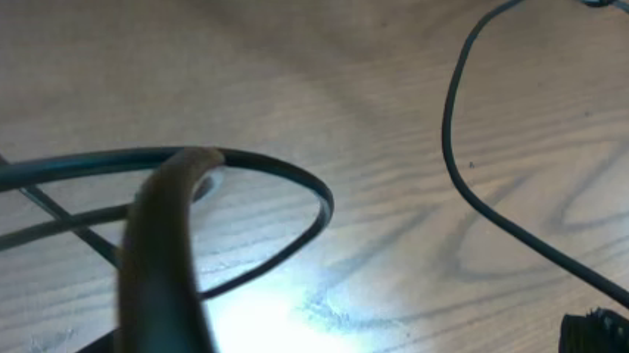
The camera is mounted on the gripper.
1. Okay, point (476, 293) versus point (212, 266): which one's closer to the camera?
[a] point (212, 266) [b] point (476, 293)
[a]
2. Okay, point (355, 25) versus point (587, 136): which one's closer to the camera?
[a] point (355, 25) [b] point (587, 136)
[a]
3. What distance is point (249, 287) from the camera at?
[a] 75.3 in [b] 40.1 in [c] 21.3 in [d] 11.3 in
[d]
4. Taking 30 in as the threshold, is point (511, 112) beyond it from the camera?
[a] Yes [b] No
[b]
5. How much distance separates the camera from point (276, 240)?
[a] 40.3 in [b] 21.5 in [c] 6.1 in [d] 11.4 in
[d]
